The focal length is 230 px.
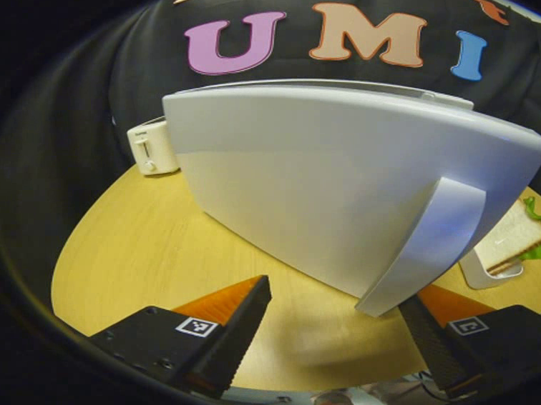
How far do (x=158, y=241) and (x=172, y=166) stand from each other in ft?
0.868

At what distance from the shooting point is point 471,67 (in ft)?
1.235

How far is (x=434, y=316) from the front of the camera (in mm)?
74

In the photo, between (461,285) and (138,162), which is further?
(138,162)

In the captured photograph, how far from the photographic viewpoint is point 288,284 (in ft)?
0.838

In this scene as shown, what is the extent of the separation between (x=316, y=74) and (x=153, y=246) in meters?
0.646

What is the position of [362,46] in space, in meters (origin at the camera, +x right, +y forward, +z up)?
(0.226, 0.474, 0.520)

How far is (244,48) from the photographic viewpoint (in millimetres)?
539

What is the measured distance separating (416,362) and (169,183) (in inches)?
21.65

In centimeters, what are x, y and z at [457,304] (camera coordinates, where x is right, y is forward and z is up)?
(8.9, 7.5, -6.2)

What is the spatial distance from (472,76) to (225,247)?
856 millimetres

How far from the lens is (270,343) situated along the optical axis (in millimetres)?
198

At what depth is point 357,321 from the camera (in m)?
0.203

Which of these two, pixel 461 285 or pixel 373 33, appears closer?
pixel 461 285

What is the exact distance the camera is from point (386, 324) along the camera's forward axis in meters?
0.191

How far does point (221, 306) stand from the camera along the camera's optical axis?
10.9 cm

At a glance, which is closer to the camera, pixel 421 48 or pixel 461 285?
pixel 461 285

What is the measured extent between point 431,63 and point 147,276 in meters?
0.863

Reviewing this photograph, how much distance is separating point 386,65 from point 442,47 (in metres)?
0.202

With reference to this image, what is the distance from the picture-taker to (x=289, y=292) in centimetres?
24.7

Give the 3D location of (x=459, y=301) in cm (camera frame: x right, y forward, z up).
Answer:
(9.3, 7.7, -6.2)
